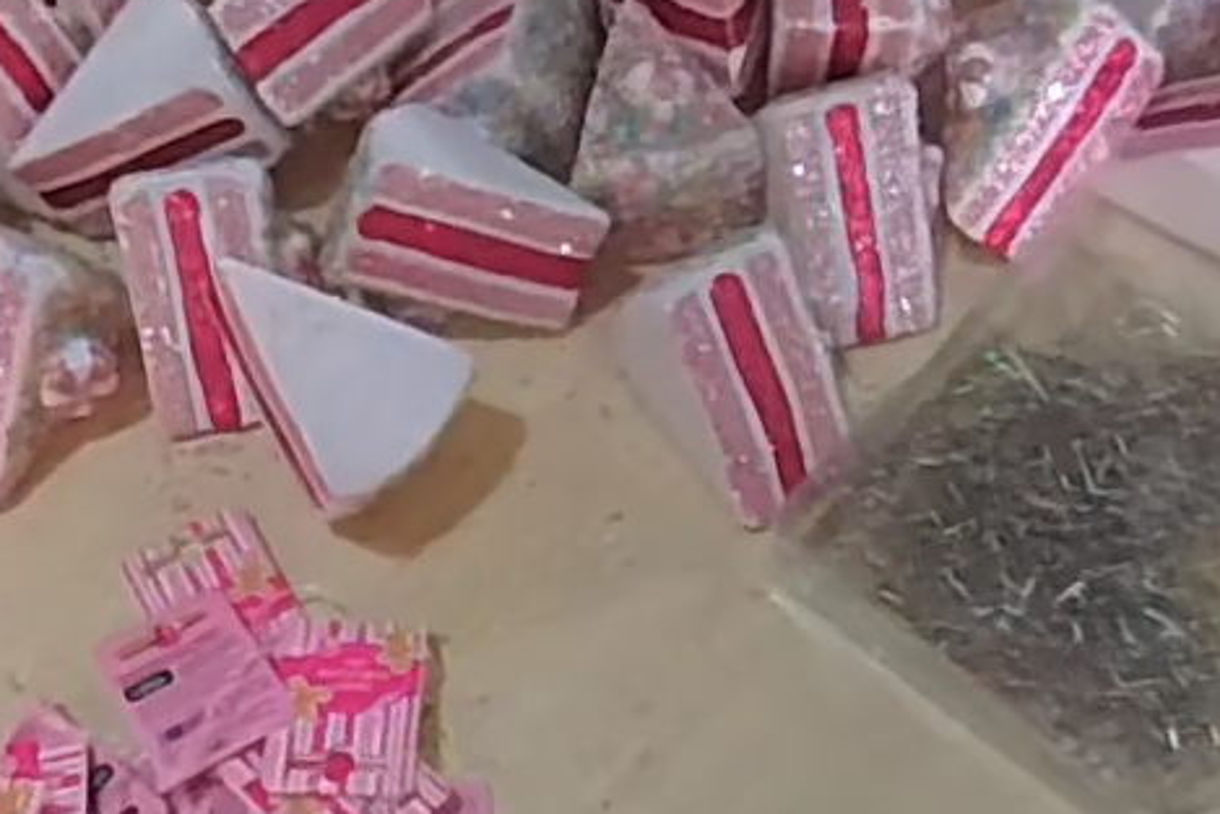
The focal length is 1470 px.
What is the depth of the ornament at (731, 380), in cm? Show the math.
Endpoints: (663, 270), (777, 523)
True size: about 9.5 cm
Apparent size = sqrt((777 - 663)^2 + (523 - 270)^2) = 277 px
Depth = focal length * true size / apparent size = 1470 * 9.5 / 277 = 50.4 cm
